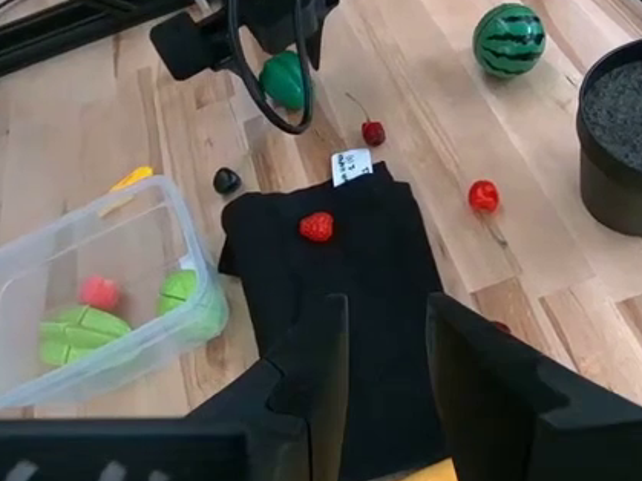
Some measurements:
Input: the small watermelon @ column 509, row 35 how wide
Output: 59 mm
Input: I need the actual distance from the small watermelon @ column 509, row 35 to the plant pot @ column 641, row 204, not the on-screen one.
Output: 187 mm
